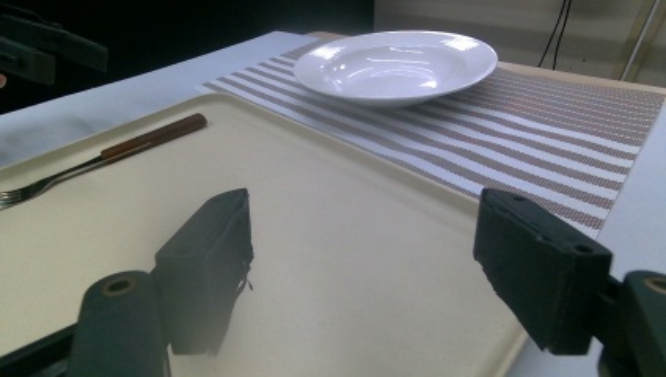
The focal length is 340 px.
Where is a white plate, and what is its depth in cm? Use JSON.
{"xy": [391, 68], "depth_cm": 41.6}
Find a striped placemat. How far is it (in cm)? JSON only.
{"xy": [534, 137], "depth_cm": 28.1}
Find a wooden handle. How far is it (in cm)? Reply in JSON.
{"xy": [192, 121], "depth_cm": 33.7}
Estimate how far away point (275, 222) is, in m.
0.23
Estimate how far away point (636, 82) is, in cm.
116.0
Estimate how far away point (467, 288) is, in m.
0.17
